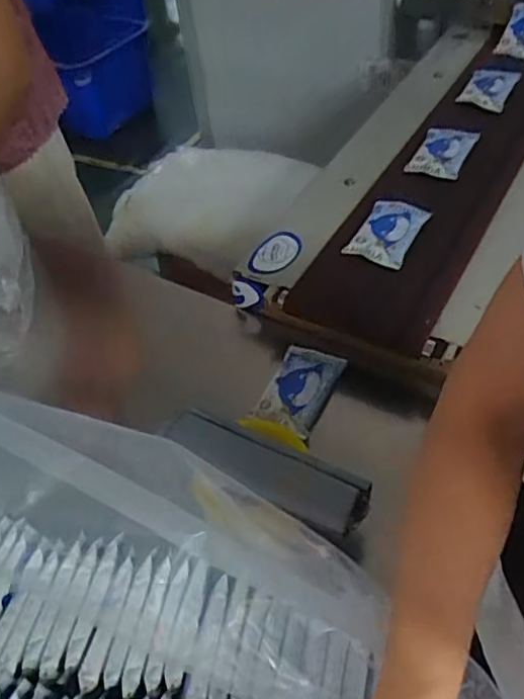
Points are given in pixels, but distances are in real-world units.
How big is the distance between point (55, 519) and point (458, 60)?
4.048 feet

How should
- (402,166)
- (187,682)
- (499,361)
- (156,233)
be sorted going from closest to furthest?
(499,361), (187,682), (402,166), (156,233)

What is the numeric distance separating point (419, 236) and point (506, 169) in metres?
0.250

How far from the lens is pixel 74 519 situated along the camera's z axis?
631 mm

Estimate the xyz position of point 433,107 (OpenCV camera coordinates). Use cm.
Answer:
(34.5, -48.6, 117.9)

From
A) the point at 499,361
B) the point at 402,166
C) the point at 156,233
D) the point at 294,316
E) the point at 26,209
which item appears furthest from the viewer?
the point at 156,233

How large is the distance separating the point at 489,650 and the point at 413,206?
68.5 cm

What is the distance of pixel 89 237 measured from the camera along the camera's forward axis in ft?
4.259

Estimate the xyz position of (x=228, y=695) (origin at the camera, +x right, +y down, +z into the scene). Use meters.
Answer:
(-0.029, 0.300, 0.515)

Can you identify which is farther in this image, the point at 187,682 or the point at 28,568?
the point at 28,568

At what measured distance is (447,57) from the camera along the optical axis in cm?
128.0

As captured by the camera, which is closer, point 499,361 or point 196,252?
point 499,361

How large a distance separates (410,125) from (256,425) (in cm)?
72.6

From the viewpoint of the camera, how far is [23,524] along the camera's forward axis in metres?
0.631

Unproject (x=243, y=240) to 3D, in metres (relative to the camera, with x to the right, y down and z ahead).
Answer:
(-0.045, -0.265, 1.424)

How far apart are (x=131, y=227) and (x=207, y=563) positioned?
92.5 cm

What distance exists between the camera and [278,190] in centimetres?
145.0

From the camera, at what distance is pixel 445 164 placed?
99.9cm

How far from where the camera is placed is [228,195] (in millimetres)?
1433

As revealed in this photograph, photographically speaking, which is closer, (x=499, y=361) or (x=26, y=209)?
(x=499, y=361)

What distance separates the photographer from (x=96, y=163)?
265.2 cm

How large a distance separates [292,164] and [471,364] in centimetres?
124.7

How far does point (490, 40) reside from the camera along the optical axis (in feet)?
4.351
